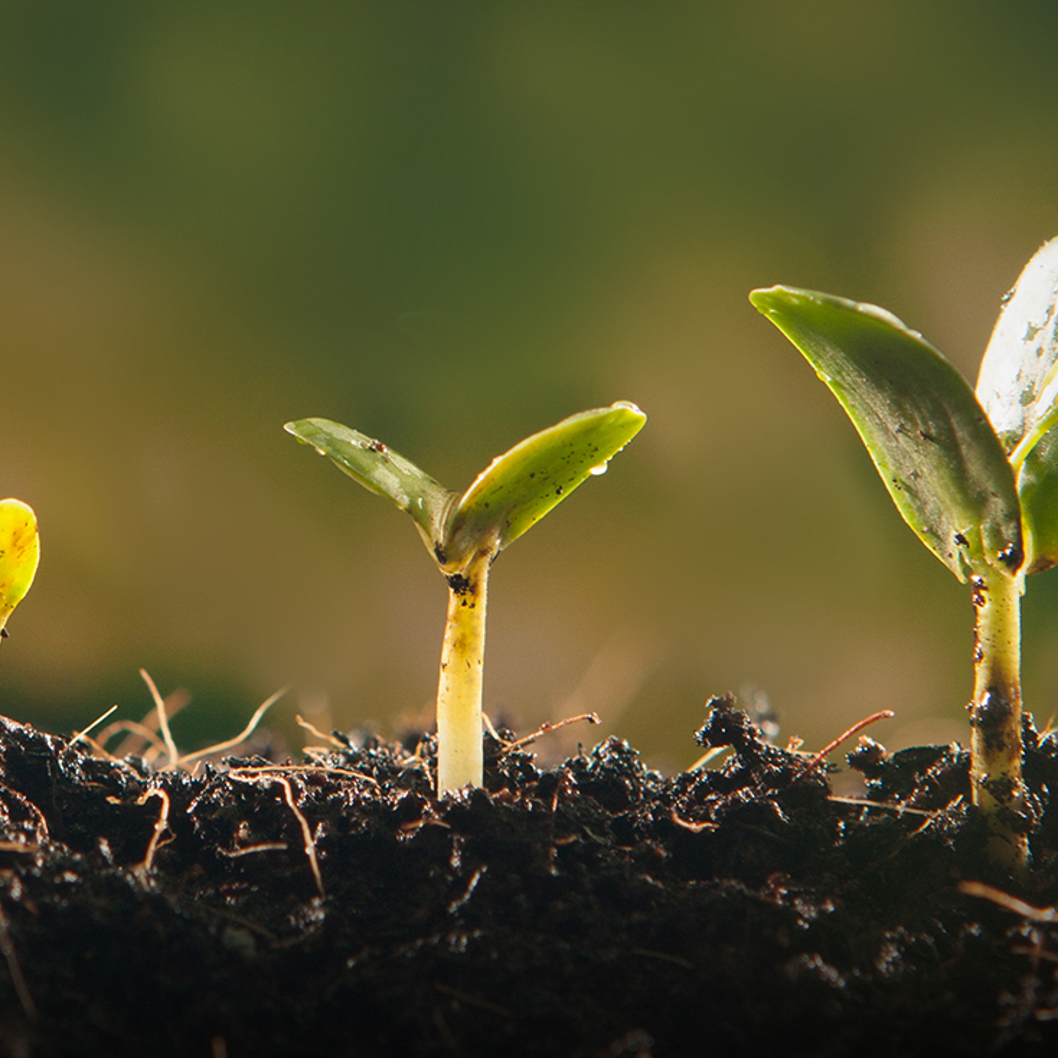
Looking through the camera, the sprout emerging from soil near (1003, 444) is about 0.123 meters away.
